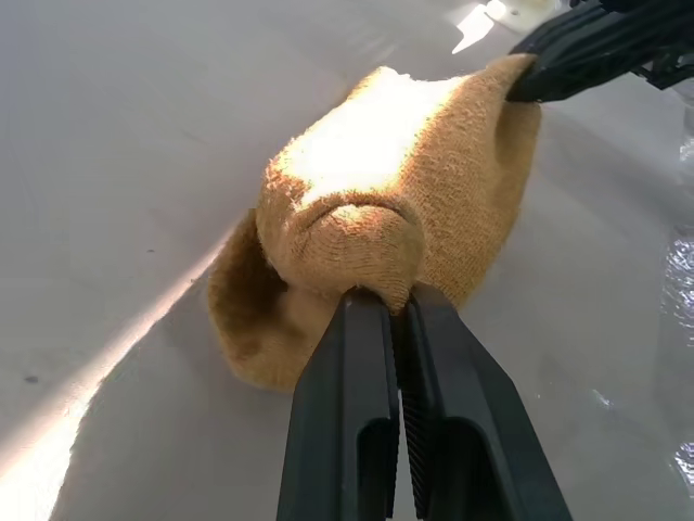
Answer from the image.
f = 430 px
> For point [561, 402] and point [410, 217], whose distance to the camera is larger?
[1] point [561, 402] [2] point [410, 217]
1
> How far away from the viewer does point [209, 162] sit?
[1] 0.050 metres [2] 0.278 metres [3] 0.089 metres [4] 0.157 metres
4
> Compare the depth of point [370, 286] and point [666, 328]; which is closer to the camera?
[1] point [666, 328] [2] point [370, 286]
2
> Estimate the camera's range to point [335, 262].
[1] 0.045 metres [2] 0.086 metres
2
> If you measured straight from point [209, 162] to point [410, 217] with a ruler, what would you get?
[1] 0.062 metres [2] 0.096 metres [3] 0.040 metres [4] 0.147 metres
2
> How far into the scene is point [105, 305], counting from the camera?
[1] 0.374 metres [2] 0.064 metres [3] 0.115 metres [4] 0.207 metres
3
